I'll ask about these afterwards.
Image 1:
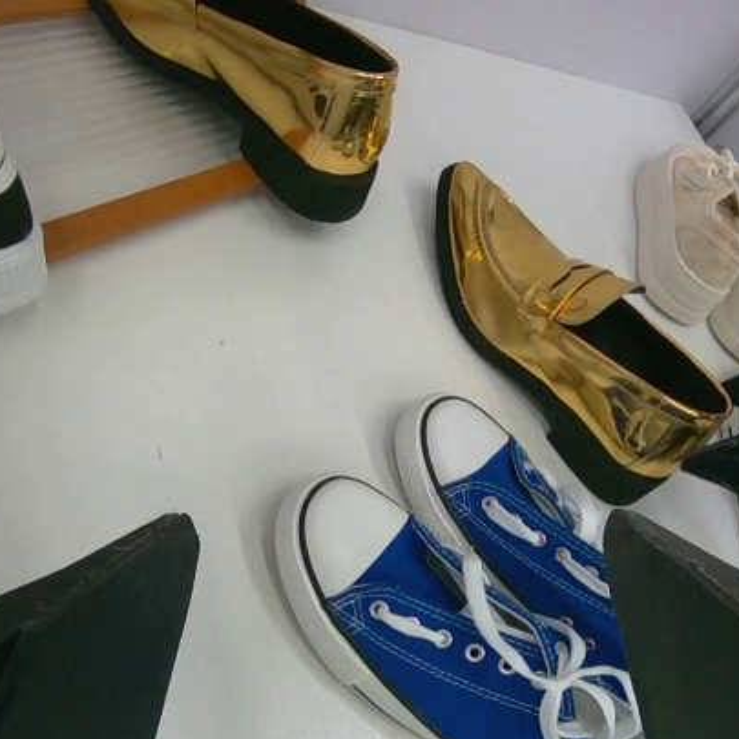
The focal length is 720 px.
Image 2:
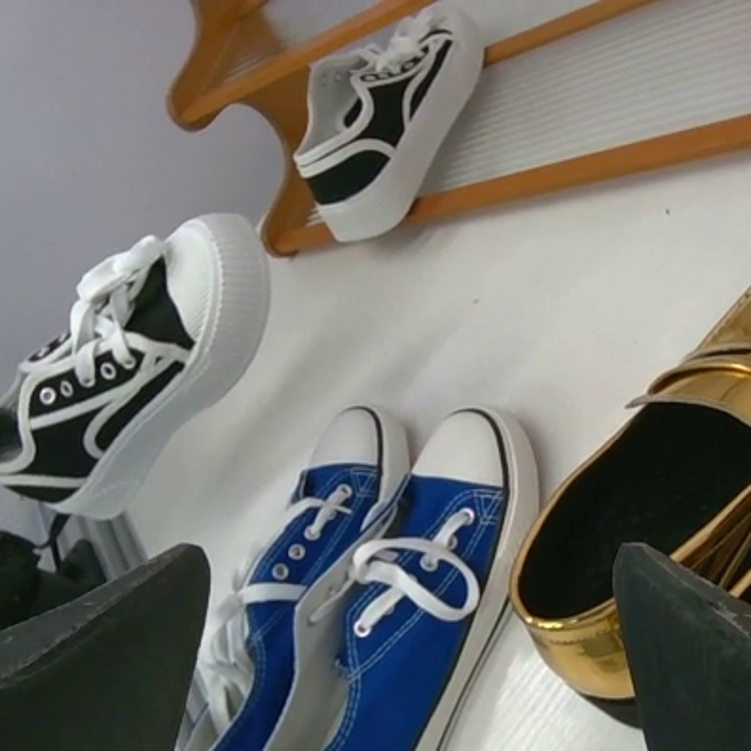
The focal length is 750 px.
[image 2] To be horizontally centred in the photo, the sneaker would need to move right.
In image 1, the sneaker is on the right.
